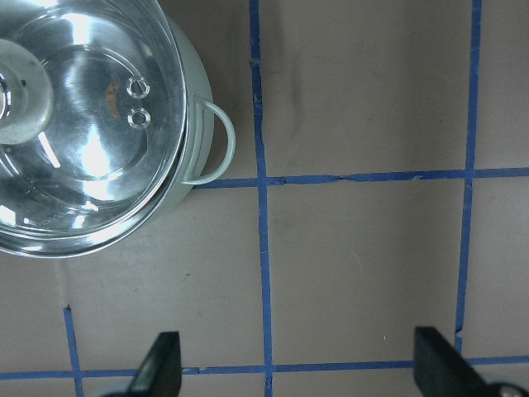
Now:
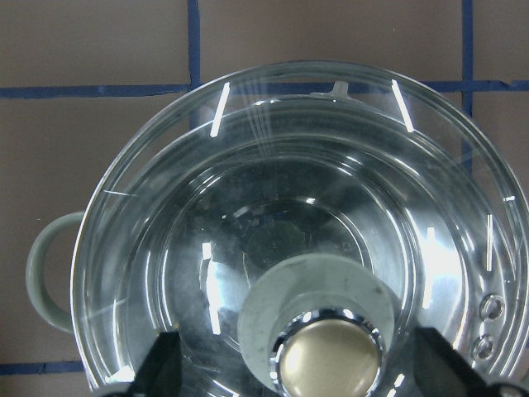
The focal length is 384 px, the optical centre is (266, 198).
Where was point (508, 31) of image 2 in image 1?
out of view
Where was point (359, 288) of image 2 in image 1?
[18, 61]
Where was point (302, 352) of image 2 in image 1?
out of view
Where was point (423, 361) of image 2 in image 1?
on the gripper
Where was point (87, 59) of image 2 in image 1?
out of view
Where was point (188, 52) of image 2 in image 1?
out of view
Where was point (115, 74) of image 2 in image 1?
out of view
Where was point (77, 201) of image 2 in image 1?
out of view
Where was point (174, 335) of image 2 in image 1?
on the gripper
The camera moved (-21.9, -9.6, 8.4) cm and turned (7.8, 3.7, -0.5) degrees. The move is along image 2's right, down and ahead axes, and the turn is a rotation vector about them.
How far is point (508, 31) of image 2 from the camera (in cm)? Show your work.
Match in image 1: out of view, so can't triangulate
Depth by eye ≈ 34.1 cm
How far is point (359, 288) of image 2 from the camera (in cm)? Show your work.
Match in image 1: (18, 61)
Lens distortion: small
Without the rotation = (18, 61) rotated by (-7.8, -3.7, 0.5) degrees = (-7, 111)
Parallax in x = -7 − 359 = -366 px
Pixels from centre = -7 − 266 = -273 px
Depth = (focal length × move right − pixels from centre × move ahead) ÷ parallax = (384 × (-21.9) − (-273) × 8.4) ÷ (-366) = (-8409.6 − (-2293.2)) ÷ (-366) = -6116.4 ÷ (-366) = 16.7 cm
